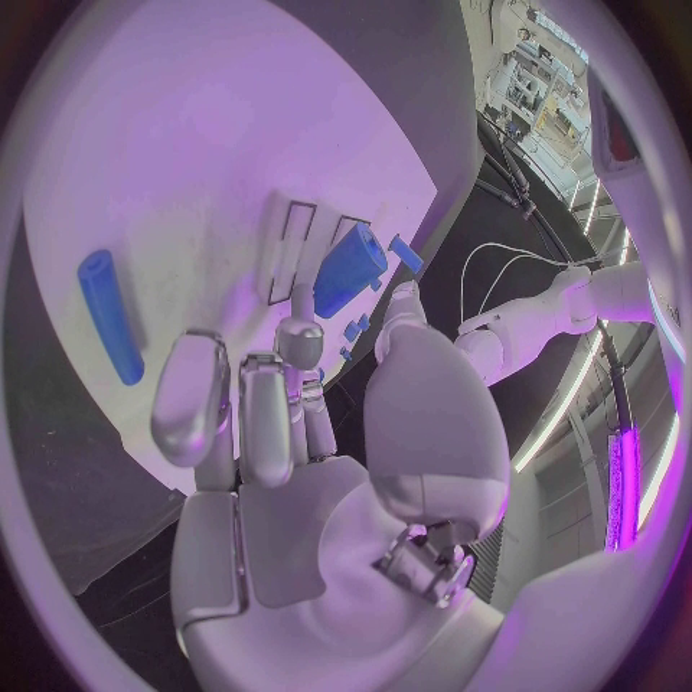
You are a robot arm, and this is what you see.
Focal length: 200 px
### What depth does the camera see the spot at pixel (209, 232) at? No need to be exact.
Depth: 7 centimeters.

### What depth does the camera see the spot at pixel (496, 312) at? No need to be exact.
Depth: 30 centimeters.

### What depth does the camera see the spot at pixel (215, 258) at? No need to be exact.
Depth: 8 centimeters.

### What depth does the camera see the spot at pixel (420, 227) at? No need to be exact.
Depth: 29 centimeters.

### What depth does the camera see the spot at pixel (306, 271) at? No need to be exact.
Depth: 13 centimeters.

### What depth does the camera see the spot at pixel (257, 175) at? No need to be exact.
Depth: 7 centimeters.

